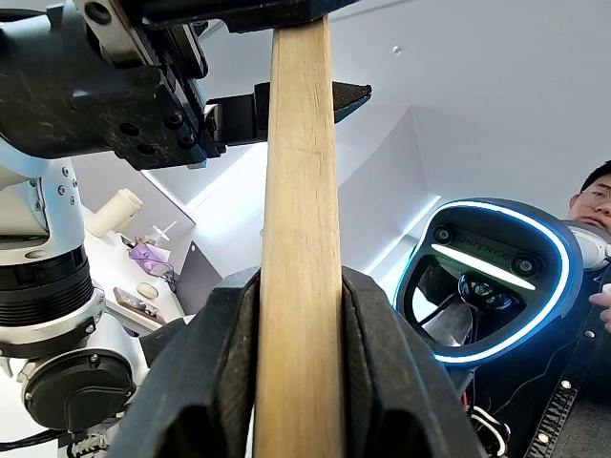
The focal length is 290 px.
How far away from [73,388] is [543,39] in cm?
196.4

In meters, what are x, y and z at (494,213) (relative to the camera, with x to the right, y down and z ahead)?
(0.095, -0.019, 0.147)

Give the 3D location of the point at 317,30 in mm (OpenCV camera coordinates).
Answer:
(5, -87, 115)

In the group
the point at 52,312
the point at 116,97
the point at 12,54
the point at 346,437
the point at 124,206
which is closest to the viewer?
the point at 346,437

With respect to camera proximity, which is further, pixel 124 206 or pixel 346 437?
pixel 124 206

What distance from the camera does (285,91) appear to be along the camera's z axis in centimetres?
10.7

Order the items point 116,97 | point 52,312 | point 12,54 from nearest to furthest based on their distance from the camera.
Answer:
point 116,97 < point 12,54 < point 52,312

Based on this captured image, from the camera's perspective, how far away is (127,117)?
0.332 feet

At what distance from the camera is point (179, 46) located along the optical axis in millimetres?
113

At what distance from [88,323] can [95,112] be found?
0.663ft

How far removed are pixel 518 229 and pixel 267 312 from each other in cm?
13.3

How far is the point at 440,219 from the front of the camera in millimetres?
171

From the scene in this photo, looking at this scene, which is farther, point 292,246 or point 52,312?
point 52,312

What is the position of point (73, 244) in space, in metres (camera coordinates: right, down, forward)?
(-0.166, -0.004, 0.208)

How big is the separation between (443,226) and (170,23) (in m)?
0.157

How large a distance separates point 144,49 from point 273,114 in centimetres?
4.4

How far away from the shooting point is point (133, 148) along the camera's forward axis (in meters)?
0.113

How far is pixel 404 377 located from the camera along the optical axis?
2.27 inches

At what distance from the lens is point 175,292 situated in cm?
116.1

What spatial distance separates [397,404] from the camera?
0.054 meters

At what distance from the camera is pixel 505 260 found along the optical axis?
0.149 metres

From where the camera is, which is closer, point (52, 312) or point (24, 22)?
point (24, 22)

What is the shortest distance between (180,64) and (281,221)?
83 mm
